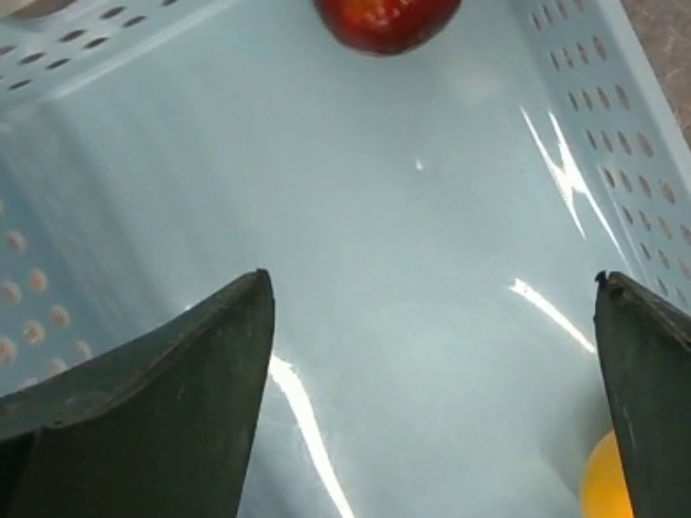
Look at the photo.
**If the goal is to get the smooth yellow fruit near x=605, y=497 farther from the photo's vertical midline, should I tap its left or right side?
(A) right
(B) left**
B

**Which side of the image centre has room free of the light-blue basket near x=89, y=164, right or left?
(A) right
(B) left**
A

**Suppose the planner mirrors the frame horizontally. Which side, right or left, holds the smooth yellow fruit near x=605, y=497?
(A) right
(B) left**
B

